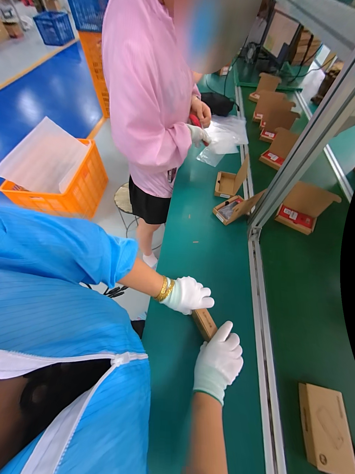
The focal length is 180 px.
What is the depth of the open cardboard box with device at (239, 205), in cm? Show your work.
Edge pixels: (216, 217), (266, 189)
Physical size ≈ 20.6 cm
Size in the image = √((266 - 216)² + (217 - 189)²) = 57 px
Distance from the camera = focal length · physical size / size in the image = 180 · 20.6 / 57 = 65.1 cm
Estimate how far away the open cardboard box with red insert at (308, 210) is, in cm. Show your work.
Edge pixels: (297, 182), (340, 202)
Physical size ≈ 17.4 cm
Size in the image = √((340 - 297)² + (202 - 182)²) = 47 px
Distance from the camera = focal length · physical size / size in the image = 180 · 17.4 / 47 = 66.6 cm
